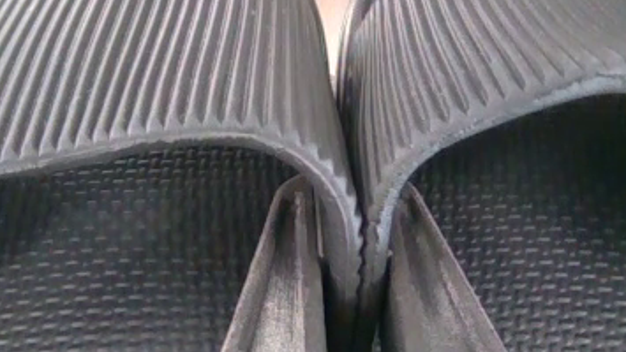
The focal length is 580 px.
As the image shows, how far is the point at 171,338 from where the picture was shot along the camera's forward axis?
123mm

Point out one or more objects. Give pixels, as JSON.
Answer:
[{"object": "black slippers", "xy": [149, 117]}]

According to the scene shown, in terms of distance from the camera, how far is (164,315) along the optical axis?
0.126 metres

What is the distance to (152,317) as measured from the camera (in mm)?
126

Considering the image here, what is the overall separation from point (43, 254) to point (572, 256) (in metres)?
0.125

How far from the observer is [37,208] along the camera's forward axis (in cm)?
13.3

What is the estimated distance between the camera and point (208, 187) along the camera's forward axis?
13.7cm

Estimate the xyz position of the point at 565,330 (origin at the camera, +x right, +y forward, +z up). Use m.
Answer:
(0.057, 0.127, -0.035)

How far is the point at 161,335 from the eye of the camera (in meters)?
0.124

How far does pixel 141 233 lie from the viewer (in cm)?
13.5

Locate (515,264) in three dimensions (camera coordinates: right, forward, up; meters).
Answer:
(0.047, 0.134, -0.021)

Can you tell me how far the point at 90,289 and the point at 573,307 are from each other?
11.1 cm

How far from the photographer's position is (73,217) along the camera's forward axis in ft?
0.446
